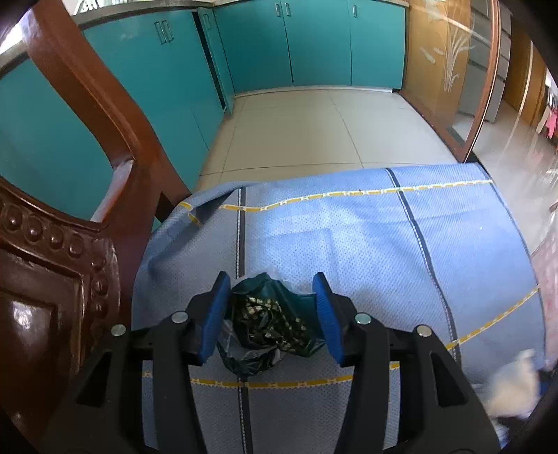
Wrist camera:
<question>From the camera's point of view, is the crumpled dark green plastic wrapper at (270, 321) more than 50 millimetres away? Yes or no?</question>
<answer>yes</answer>
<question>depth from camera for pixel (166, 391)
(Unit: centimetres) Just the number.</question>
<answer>4.1</answer>
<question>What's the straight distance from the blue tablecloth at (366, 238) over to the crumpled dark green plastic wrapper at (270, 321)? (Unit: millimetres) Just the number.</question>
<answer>111</answer>
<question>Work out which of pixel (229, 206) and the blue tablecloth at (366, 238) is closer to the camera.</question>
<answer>blue tablecloth at (366, 238)</answer>
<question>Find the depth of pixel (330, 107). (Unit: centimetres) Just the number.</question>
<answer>114.3</answer>
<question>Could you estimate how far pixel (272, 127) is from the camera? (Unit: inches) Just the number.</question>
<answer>42.3</answer>
